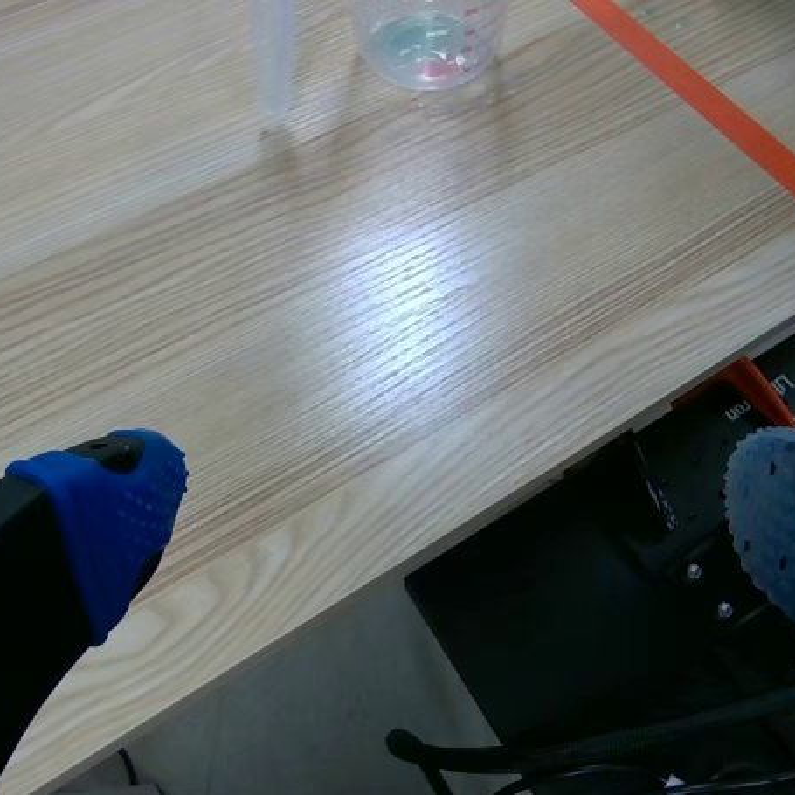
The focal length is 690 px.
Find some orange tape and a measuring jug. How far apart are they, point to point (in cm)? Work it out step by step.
Orange tape: pixel (783, 165), depth ≈ 32.7 cm
Measuring jug: pixel (425, 44), depth ≈ 32.5 cm
Gap in the image plane ≈ 18.1 cm
Depth gap = 32.7 - 32.5 = 0.2 cm
Distance = sqrt(gap in the image plane^2 + depth gap^2) = sqrt(18.1^2 + 0.2^2) = 18.1 cm
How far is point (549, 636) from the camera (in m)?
0.47
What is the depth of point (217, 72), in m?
0.36
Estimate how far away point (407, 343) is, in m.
0.29
